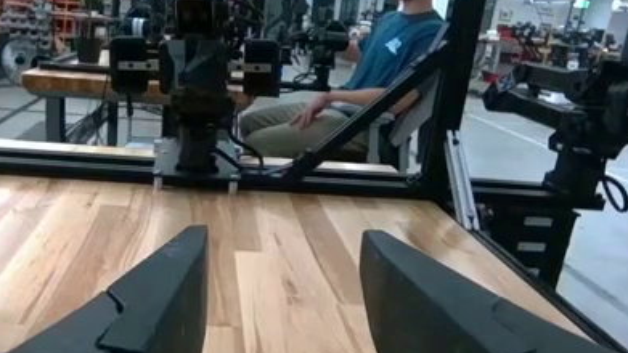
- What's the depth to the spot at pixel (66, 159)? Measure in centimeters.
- Estimated at 74.8 cm.
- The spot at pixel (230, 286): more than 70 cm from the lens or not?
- No
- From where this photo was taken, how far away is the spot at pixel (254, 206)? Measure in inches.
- That's 28.0 in.
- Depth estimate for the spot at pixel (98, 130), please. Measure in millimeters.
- Somewhere near 2182 mm.
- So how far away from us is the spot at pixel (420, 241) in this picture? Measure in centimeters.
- Approximately 66.9 cm.
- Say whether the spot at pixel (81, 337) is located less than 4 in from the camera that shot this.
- Yes
